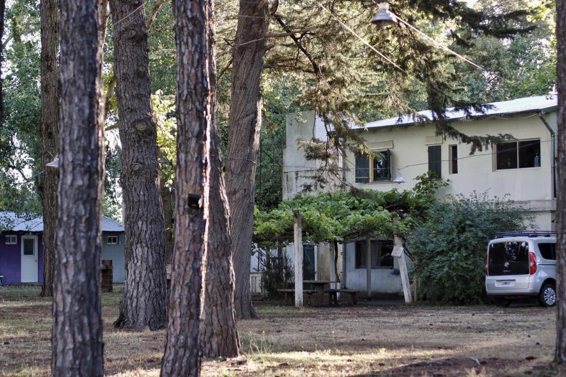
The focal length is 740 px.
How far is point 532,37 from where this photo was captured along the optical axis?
47.2 meters

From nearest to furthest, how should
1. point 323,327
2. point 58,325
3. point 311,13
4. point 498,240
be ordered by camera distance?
1. point 58,325
2. point 323,327
3. point 311,13
4. point 498,240

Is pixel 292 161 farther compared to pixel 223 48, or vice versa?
pixel 292 161

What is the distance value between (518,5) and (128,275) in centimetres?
2369

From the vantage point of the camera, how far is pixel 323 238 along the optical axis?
22828 millimetres

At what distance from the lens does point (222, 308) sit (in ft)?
30.5

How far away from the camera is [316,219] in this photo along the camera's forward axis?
22234 mm

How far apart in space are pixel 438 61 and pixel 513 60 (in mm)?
32993

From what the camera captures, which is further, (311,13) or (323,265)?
(323,265)

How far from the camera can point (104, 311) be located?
62.0 ft

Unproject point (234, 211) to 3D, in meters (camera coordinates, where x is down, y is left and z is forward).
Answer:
(0.52, 1.09, 16.64)

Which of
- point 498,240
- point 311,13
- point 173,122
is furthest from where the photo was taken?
point 173,122

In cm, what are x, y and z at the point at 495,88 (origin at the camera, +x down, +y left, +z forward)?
(-621, -1318, 4581)

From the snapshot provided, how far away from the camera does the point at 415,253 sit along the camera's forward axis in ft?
77.6

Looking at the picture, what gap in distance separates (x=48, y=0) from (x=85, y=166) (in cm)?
2082

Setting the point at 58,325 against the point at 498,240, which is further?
the point at 498,240

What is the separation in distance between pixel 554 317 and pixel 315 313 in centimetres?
591

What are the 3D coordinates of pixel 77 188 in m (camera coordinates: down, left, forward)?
(0.00, 1.58, 5.69)

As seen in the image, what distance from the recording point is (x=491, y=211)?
77.9 ft

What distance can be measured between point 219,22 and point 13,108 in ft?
50.6

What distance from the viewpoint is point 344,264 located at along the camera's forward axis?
32188mm

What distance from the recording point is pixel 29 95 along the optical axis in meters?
30.6

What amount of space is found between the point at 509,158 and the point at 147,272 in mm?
18096
